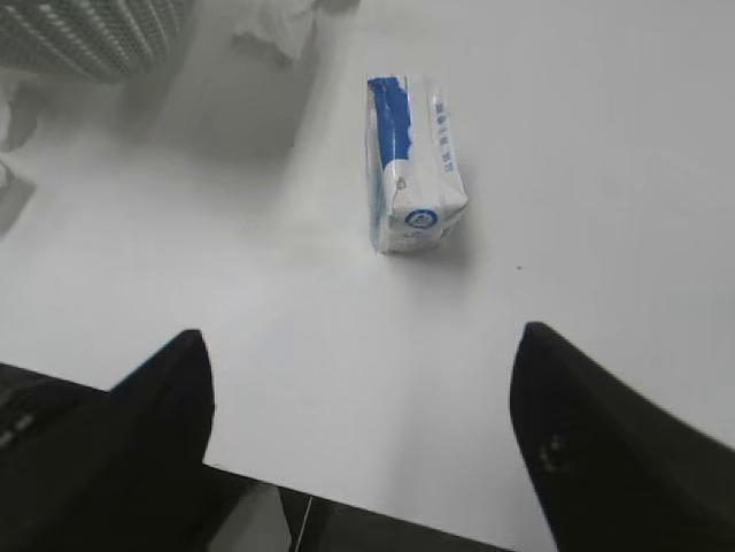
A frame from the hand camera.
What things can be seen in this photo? A small blue and white carton, part of a woven-looking basket, some crumpled white pieces and two dark gripper fingers at a white table.
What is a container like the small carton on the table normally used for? Holding a drink
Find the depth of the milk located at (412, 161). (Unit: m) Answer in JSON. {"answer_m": 0.236}
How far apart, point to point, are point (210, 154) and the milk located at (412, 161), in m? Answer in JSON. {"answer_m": 0.157}
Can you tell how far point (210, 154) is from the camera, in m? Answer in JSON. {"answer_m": 0.342}
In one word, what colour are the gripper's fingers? Black
